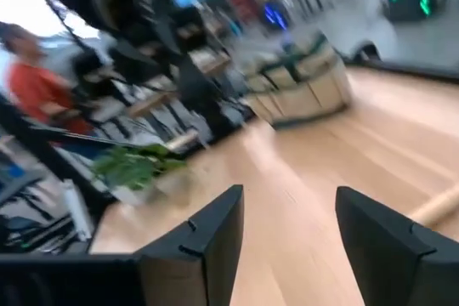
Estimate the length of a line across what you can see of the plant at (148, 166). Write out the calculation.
Actual size ≈ 17.6 cm
Edge pixels: (92, 169), (184, 165)
Size in the image = √((184 - 92)² + (169 - 165)²) = 92 px
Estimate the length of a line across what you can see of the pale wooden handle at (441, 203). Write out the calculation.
Actual size ≈ 2.0 cm
Edge pixels: (437, 196), (448, 214)
Size in the image = √((448 - 437)² + (214 - 196)²) = 21 px
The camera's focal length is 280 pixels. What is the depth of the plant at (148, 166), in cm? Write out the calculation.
Distance from the camera = focal length × actual size / size in the image = 280 × 17.6 / 92 = 53.6 cm
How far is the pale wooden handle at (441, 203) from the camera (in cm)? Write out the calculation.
Distance from the camera = focal length × actual size / size in the image = 280 × 2.0 / 21 = 26.7 cm
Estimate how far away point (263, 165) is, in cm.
50.0
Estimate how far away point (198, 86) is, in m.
0.63
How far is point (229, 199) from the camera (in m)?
0.09
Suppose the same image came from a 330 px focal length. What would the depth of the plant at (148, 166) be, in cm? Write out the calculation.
Distance from the camera = focal length × actual size / size in the image = 330 × 17.6 / 92 = 63.1 cm
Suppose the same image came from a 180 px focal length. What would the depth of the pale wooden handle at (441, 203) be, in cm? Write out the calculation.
Distance from the camera = focal length × actual size / size in the image = 180 × 2.0 / 21 = 17.1 cm
